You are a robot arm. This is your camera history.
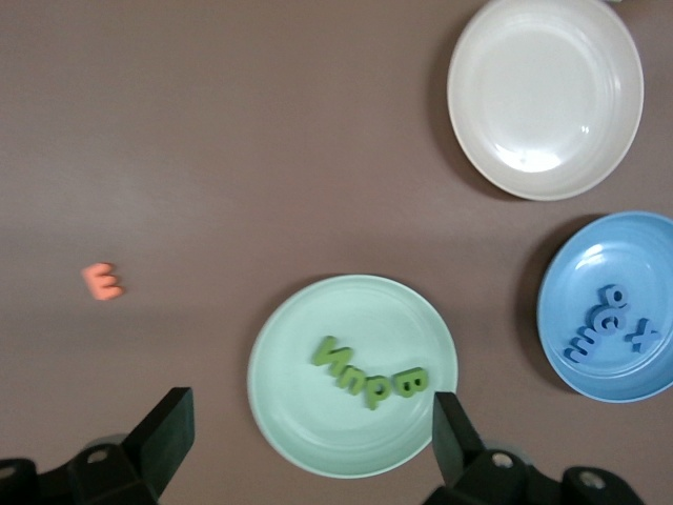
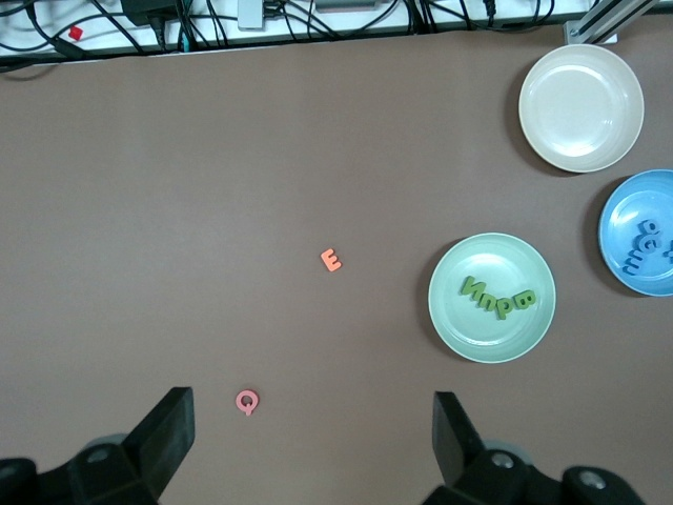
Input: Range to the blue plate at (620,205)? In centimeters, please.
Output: 64.1 centimeters
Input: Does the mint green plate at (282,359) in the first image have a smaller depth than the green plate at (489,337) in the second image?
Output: Yes
